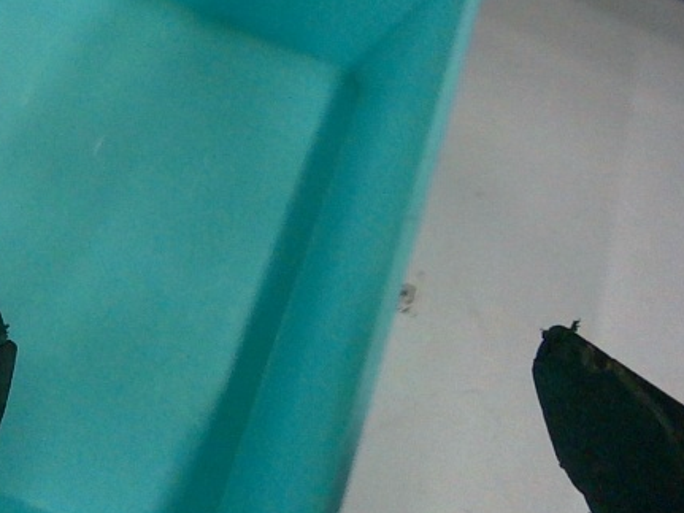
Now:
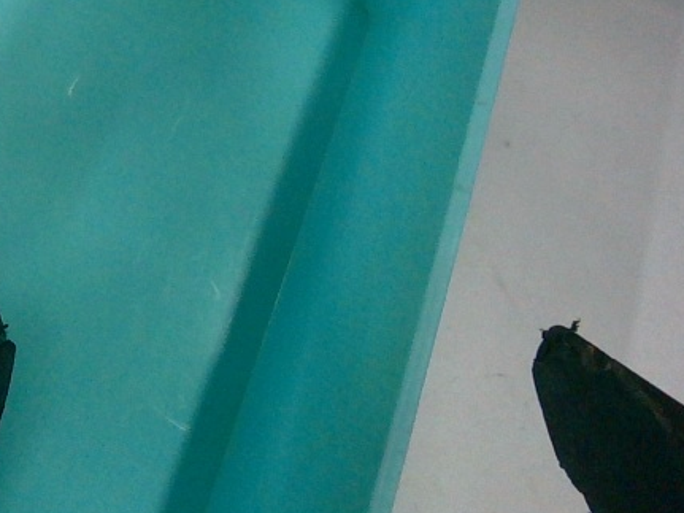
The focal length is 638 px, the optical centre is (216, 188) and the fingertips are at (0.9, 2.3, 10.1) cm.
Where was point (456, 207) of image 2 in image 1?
[409, 232]
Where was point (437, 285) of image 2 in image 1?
[392, 292]
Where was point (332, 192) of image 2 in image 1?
[328, 230]
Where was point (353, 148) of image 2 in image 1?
[345, 194]
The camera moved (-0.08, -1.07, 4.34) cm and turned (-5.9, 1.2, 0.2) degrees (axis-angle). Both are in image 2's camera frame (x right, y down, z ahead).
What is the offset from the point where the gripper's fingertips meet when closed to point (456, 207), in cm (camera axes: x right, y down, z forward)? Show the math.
Same point in image 1: (409, 232)
Lens distortion: small
Corrected for the turn = (409, 232) rotated by (5.9, -1.2, -0.2) degrees = (394, 166)
Disparity in x = 394 − 456 = -62 px
Pixels from centre = 394 − 216 = 178 px
Depth = (focal length × move right − pixels from centre × move ahead) ÷ disparity = (638 × (-0.08) − 178 × 4.34) ÷ (-62) = (-51.04 − 772.52) ÷ (-62) = -823.56 ÷ (-62) = 13.3 cm
Right of the camera = (x − centre x) × depth ÷ focal length = (456 − 216) × 13.3 ÷ 638 = 5.0 cm
Down from the camera = (y − centre y) × depth ÷ focal length = (207 − 188) × 13.3 ÷ 638 = 0.4 cm
Offset = (right, down, depth) − fingertips = (5.0, 0.4, 13.3) − (0.9, 2.3, 10.1) = (4.1, -1.9, 3.2) cm
If I closed now, would that point be between the fingertips? no
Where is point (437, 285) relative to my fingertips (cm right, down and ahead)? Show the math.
Same point in image 1: (392, 292)
Lens distortion: small
Corrected for the turn = (392, 292) rotated by (5.9, -1.2, -0.2) degrees = (376, 224)
Disparity in x = 376 − 437 = -61 px
Pixels from centre = 376 − 216 = 160 px
Depth = (focal length × move right − pixels from centre × move ahead) ÷ disparity = (638 × (-0.08) − 160 × 4.34) ÷ (-61) = (-51.04 − 694.4) ÷ (-61) = -745.44 ÷ (-61) = 12.2 cm
Right of the camera = (x − centre x) × depth ÷ focal length = (437 − 216) × 12.2 ÷ 638 = 4.2 cm
Down from the camera = (y − centre y) × depth ÷ focal length = (285 − 188) × 12.2 ÷ 638 = 1.9 cm
Offset = (right, down, depth) − fingertips = (4.2, 1.9, 12.2) − (0.9, 2.3, 10.1) = (3.3, -0.4, 2.1) cm
If I closed now, would that point be between the fingertips? no
